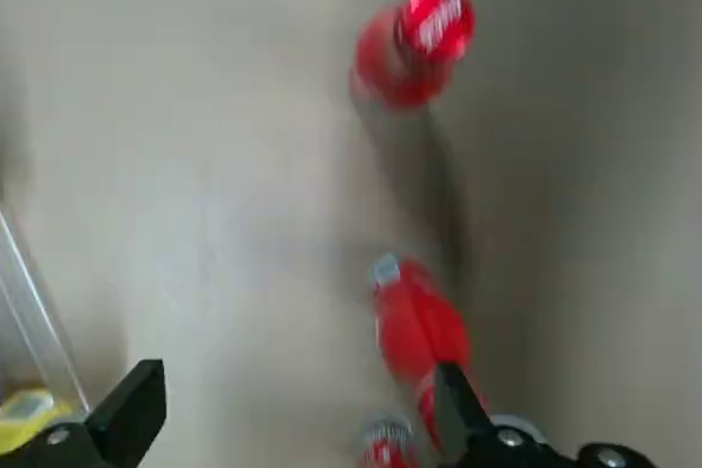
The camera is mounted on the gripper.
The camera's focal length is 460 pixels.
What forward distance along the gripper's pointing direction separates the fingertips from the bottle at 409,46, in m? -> approx. 0.028 m
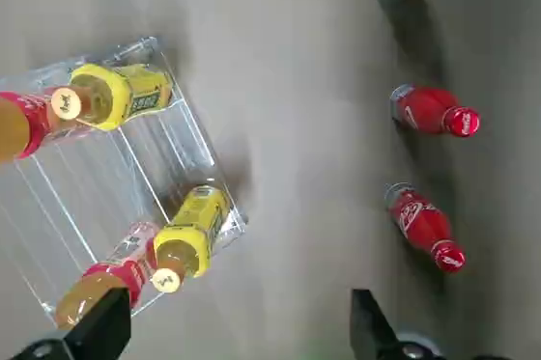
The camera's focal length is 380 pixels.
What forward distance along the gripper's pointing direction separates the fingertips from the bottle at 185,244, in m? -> approx. 0.247 m
